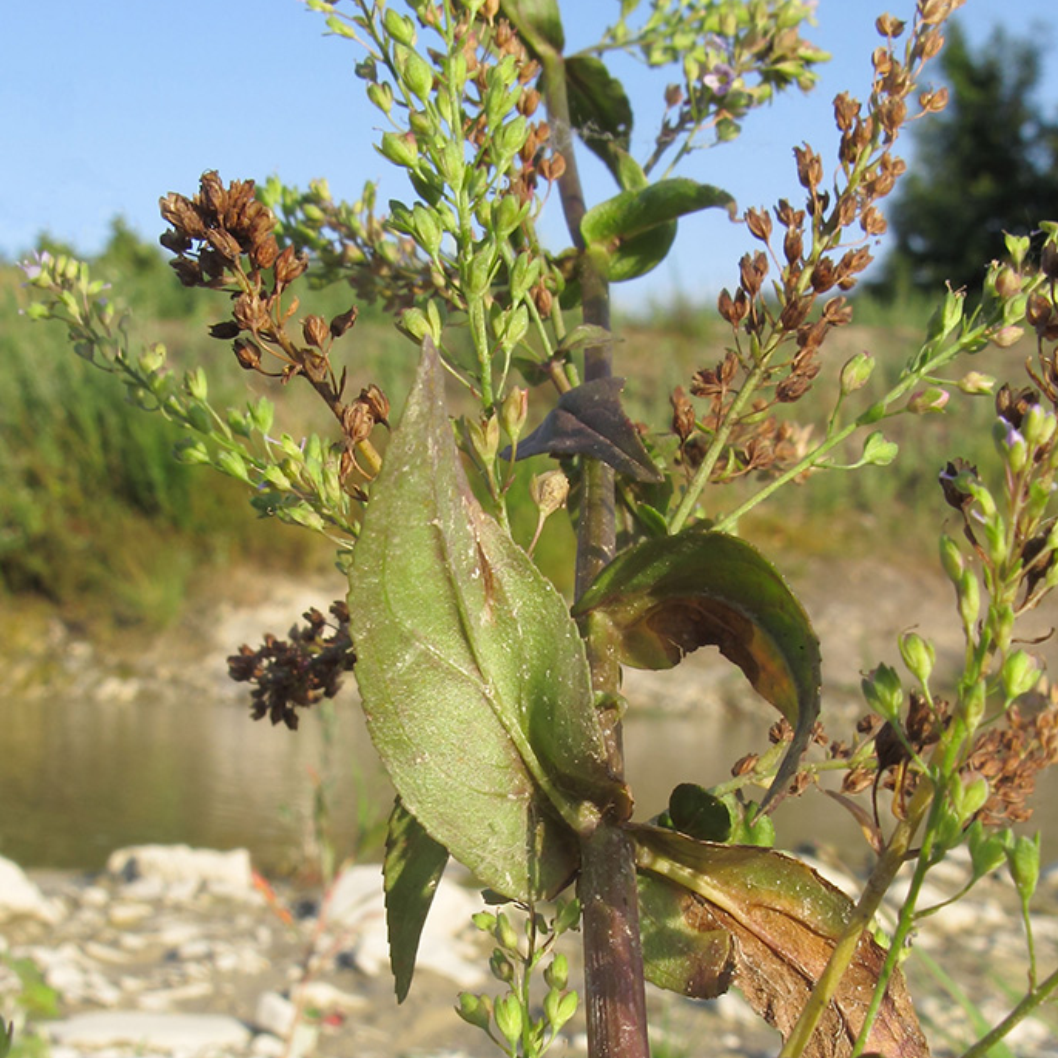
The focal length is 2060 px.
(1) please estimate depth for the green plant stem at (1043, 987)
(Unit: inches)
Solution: The depth is 9.2 in.
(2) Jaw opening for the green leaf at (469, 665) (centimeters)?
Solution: The green leaf at (469, 665): about 2.9 cm.
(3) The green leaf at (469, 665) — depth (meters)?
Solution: I'd say 0.266 m.
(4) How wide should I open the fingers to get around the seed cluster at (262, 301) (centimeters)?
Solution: 1.5 cm
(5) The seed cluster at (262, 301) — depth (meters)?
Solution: 0.274 m, roughly.
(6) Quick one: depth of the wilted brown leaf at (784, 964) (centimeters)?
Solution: I'd say 27.8 cm.
